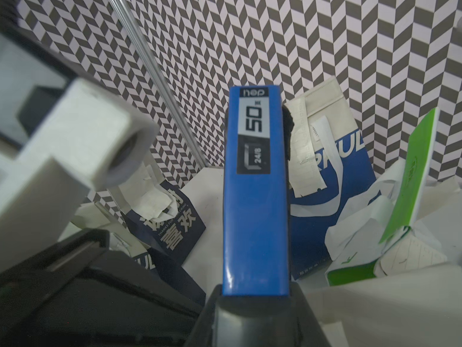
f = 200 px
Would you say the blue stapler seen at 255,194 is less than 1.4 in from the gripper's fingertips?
No.

